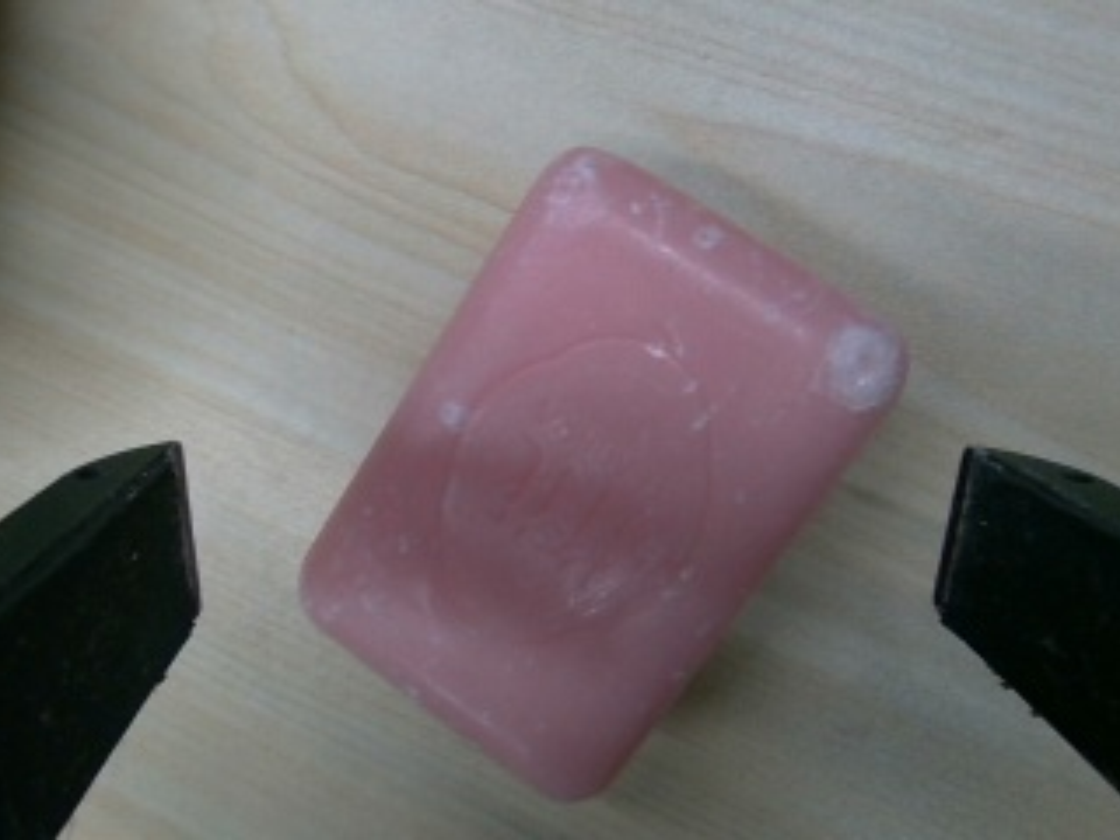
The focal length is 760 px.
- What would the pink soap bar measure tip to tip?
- 0.072 m or so.
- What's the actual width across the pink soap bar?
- I'd put it at 0.049 m.
